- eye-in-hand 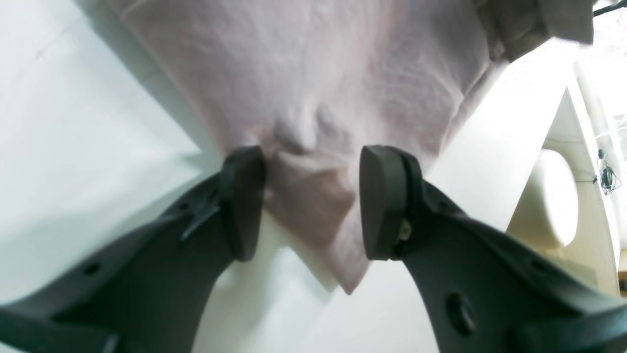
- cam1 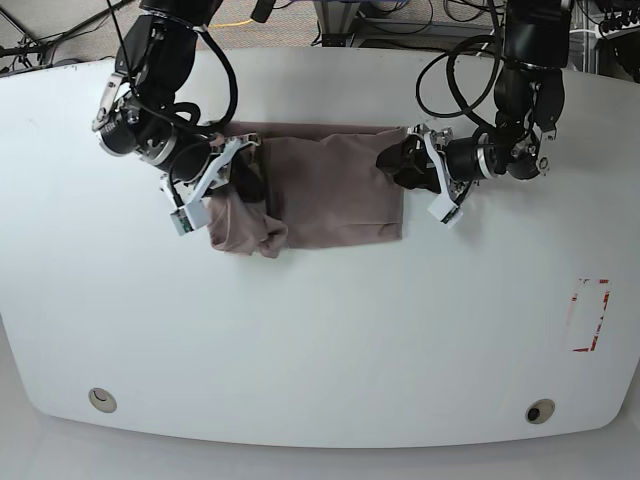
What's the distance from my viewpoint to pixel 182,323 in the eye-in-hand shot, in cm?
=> about 7.4cm
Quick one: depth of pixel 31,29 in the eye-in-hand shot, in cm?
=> about 8.4cm
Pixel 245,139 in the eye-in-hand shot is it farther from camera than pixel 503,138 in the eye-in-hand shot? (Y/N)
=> N
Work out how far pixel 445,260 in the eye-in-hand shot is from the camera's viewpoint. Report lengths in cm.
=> about 7.4cm
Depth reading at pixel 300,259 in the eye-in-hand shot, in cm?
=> about 12.5cm
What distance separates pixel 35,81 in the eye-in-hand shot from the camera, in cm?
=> about 8.5cm
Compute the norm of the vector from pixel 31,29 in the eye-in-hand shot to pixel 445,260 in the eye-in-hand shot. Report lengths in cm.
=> about 14.7cm
